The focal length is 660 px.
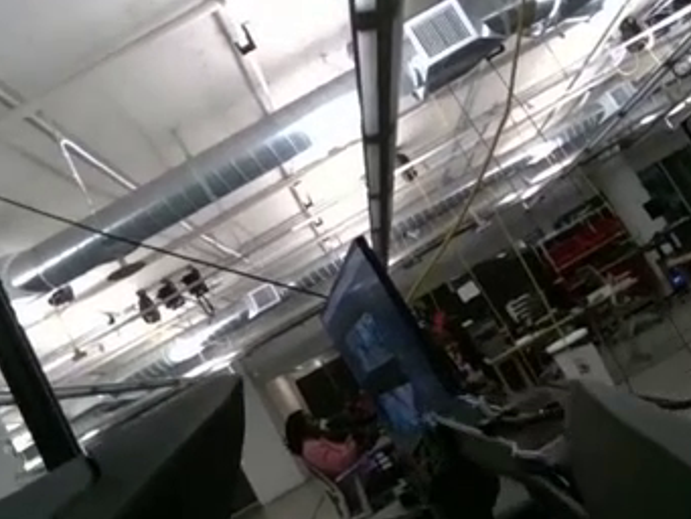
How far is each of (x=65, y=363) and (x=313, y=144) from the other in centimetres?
262.1

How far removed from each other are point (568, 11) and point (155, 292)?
3513mm

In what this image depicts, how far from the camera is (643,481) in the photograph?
8.1 centimetres

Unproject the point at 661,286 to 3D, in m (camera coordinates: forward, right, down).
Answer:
(5.164, 2.484, 0.218)

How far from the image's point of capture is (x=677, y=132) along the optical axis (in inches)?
209.31

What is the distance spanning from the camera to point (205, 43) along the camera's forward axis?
3.251 meters

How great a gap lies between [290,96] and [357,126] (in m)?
0.517

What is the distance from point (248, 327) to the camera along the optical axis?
5.335 metres

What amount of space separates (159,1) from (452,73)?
67.66 inches

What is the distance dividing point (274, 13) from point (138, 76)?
0.727 m

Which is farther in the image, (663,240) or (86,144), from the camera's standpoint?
(663,240)

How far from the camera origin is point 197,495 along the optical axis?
81mm

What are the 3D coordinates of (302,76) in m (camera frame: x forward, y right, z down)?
(3.872, -0.246, -1.056)

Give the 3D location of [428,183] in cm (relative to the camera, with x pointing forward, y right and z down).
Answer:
(538.7, 67.3, -60.9)

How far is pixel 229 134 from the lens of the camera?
4.058m

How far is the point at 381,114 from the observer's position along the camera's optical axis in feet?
10.185

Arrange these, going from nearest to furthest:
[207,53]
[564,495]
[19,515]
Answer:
[19,515] → [564,495] → [207,53]

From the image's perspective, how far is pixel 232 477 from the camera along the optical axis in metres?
0.097

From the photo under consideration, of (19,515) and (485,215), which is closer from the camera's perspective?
(19,515)

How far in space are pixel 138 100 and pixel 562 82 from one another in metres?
3.435

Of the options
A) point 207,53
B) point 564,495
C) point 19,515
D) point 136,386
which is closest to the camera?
point 19,515

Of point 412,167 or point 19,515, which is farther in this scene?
point 412,167

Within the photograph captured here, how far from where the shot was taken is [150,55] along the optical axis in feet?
10.274
